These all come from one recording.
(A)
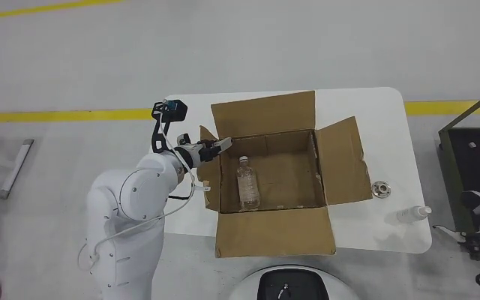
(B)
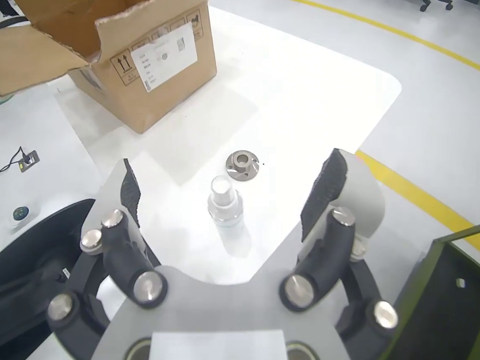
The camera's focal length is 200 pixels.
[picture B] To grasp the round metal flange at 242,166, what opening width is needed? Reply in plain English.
56 mm, roughly.
